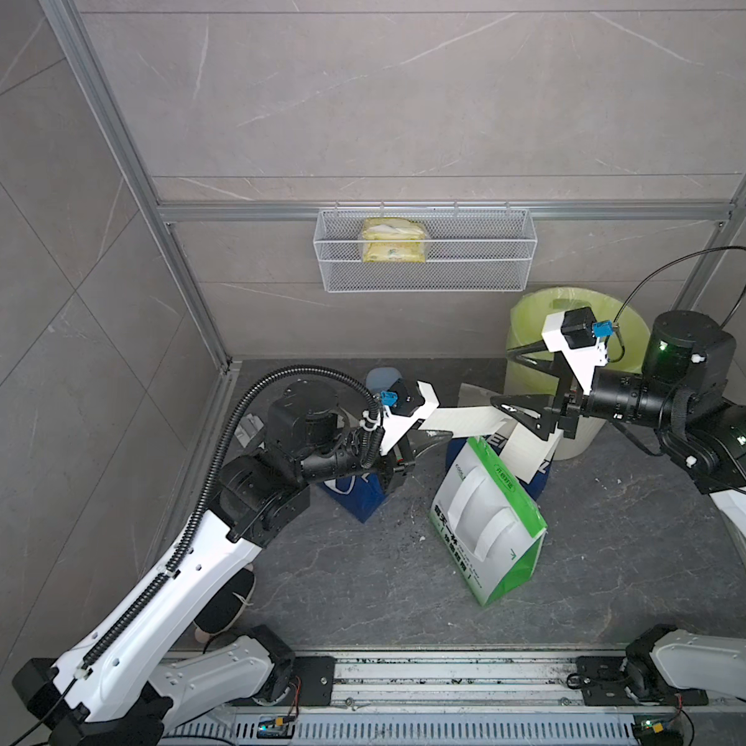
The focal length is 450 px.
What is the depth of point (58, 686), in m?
0.378
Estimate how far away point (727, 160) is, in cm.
87.3
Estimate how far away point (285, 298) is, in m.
1.125
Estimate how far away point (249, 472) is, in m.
0.457
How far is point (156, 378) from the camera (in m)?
0.964
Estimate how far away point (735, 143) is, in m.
0.852
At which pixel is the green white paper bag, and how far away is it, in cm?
(493, 530), 68.5 cm
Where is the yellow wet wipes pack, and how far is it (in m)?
(385, 240), 0.887 m
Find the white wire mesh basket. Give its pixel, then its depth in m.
(457, 255), 0.902 m
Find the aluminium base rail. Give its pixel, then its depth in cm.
(324, 697), 73.4 cm
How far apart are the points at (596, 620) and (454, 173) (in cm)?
88.0
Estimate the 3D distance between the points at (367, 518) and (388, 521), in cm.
4.4
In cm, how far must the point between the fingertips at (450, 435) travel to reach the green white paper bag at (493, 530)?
19.6
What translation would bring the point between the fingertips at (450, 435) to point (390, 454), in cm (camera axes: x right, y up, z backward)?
-7.3, -1.5, 7.6
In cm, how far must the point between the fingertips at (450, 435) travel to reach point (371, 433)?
11.4
